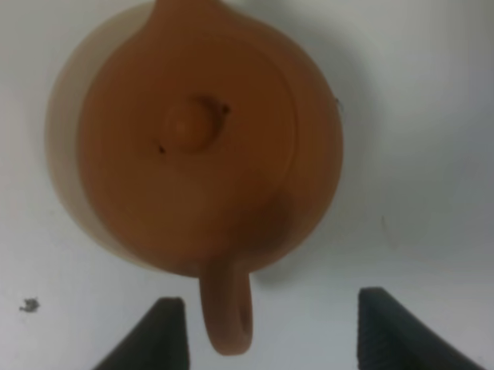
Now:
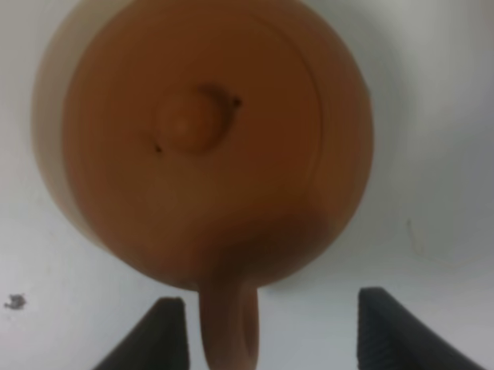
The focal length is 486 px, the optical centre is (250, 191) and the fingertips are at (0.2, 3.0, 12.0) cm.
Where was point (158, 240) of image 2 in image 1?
[162, 226]
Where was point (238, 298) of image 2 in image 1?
[233, 276]
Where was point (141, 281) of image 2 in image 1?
[144, 279]
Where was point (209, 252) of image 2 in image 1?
[208, 234]
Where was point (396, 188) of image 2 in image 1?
[369, 188]
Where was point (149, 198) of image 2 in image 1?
[154, 191]
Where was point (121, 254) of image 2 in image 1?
[129, 245]
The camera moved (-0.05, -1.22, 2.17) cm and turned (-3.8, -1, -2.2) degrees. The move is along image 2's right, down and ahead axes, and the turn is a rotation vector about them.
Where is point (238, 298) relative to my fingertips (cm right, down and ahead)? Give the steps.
Match in image 1: (233, 276)
Lens distortion: small
With the camera's turn undone = (233, 276) rotated by (3.8, 1, 2.2) degrees = (239, 243)
Shift in y = 243 - 298 = -55 px
Pixels from centre = 243 - 191 = 52 px
Depth = (focal length * move down - pixels from centre * move ahead) / shift = (486 * (-1.22) - 52 * 2.17) / (-55) = (-592.92 - 112.84) / (-55) = -705.76 / (-55) = 12.8 cm
Right of the camera = (x - centre x) * depth / focal length = (238 - 250) * 12.8 / 486 = -0.3 cm
Down from the camera = (y - centre y) * depth / focal length = (298 - 191) * 12.8 / 486 = 2.8 cm
From the fingertips = (right, down, depth) - fingertips = (-0.3, 2.8, 12.8) - (0.2, 3.0, 12.0) = (-0.5, -0.2, 0.8) cm
Between the fingers? maybe
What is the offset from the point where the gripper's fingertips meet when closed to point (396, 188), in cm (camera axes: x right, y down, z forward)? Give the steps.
Match in image 1: (369, 188)
Lens distortion: small
With the camera's turn undone = (369, 188) rotated by (3.8, 1, 2.2) degrees = (379, 160)
Shift in y = 160 - 188 = -28 px
Pixels from centre = 160 - 191 = -31 px
Depth = (focal length * move down - pixels from centre * move ahead) / shift = (486 * (-1.22) - (-31) * 2.17) / (-28) = (-592.92 - (-67.27)) / (-28) = -525.65 / (-28) = 18.8 cm
Right of the camera = (x - centre x) * depth / focal length = (396 - 250) * 18.8 / 486 = 5.6 cm
Down from the camera = (y - centre y) * depth / focal length = (188 - 191) * 18.8 / 486 = -0.1 cm
From the fingertips = (right, down, depth) - fingertips = (5.6, -0.1, 18.8) - (0.2, 3.0, 12.0) = (5.4, -3.1, 6.8) cm
Between the fingers? no
